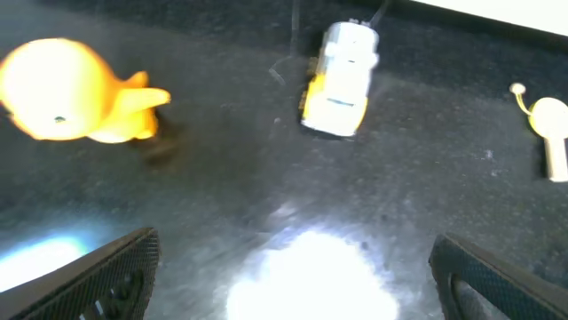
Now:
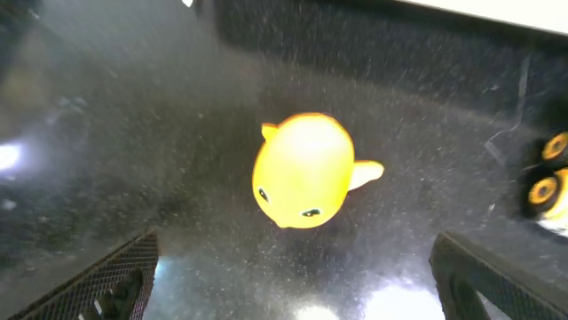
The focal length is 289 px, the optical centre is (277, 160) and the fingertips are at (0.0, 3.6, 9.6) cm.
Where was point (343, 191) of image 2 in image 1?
[101, 104]
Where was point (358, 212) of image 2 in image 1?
[172, 140]
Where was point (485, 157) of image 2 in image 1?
[270, 81]
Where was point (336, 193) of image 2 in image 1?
[89, 104]
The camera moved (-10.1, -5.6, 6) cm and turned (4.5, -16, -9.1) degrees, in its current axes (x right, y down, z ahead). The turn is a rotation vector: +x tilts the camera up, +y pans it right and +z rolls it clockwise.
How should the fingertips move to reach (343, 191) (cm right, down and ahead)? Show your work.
In image 1: (101, 104)
Lens distortion: small
With the camera's turn undone = (101, 104) rotated by (-4.5, 16, 9.1) degrees = (207, 114)
Disparity in x = 207 − 343 = -136 px
Pixels from centre = 207 − 277 = -70 px
Depth = (focal length × move right − pixels from centre × move ahead) ÷ disparity = (289 × (-10.1) − (-70) × 6) ÷ (-136) = (-2918.9 − (-420)) ÷ (-136) = -2498.9 ÷ (-136) = 18.4 cm
Right of the camera = (x − centre x) × depth ÷ focal length = (343 − 277) × 18.4 ÷ 289 = 4.2 cm
Down from the camera = (y − centre y) × depth ÷ focal length = (191 − 160) × 18.4 ÷ 289 = 2.0 cm
Offset = (right, down, depth) − fingertips = (4.2, 2.0, 18.4) − (0.0, 3.6, 9.6) = (4.2, -1.6, 8.8) cm
Between the fingers? no
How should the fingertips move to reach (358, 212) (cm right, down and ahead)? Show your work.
In image 1: (172, 140)
Lens distortion: small
With the camera's turn undone = (172, 140) rotated by (-4.5, 16, 9.1) degrees = (259, 154)
Disparity in x = 259 − 358 = -99 px
Pixels from centre = 259 − 277 = -18 px
Depth = (focal length × move right − pixels from centre × move ahead) ÷ disparity = (289 × (-10.1) − (-18) × 6) ÷ (-99) = (-2918.9 − (-108)) ÷ (-99) = -2810.9 ÷ (-99) = 28.4 cm
Right of the camera = (x − centre x) × depth ÷ focal length = (358 − 277) × 28.4 ÷ 289 = 8.0 cm
Down from the camera = (y − centre y) × depth ÷ focal length = (212 − 160) × 28.4 ÷ 289 = 5.1 cm
Offset = (right, down, depth) − fingertips = (8.0, 5.1, 28.4) − (0.0, 3.6, 9.6) = (8.0, 1.5, 18.8) cm
Between the fingers? no
